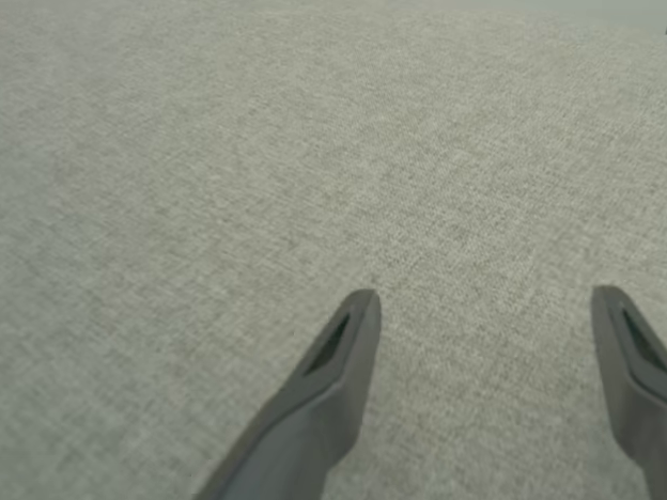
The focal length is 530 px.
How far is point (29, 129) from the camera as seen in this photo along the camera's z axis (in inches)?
8.18

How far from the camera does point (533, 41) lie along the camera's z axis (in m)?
0.220

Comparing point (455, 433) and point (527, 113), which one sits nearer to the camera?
point (455, 433)

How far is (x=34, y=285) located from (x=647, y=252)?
15.3 cm

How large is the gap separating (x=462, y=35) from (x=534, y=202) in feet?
0.399

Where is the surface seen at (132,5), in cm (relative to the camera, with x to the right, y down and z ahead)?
(-9.7, -12.2, 29.4)

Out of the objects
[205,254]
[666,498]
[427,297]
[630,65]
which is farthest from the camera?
[630,65]

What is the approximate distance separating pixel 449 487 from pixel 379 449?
0.049ft

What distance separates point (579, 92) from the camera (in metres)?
0.183

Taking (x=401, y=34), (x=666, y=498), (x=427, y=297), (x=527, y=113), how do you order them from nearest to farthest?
(x=666, y=498) < (x=427, y=297) < (x=527, y=113) < (x=401, y=34)

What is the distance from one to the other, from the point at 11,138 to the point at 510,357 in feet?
0.605

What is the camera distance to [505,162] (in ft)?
0.506

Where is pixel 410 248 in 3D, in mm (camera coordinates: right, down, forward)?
(20, 0, 135)

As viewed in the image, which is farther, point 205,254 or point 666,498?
point 205,254

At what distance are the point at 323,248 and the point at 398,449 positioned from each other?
58 mm

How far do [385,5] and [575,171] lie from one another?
161 mm

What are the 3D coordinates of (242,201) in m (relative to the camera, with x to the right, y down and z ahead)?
(-0.024, -0.014, 0.159)

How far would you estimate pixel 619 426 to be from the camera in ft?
0.250

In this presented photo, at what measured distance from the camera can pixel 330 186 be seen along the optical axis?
6.23 inches

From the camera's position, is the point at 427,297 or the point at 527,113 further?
the point at 527,113

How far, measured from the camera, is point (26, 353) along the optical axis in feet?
0.440

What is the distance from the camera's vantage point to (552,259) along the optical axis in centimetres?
12.4

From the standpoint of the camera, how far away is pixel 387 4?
0.266 metres
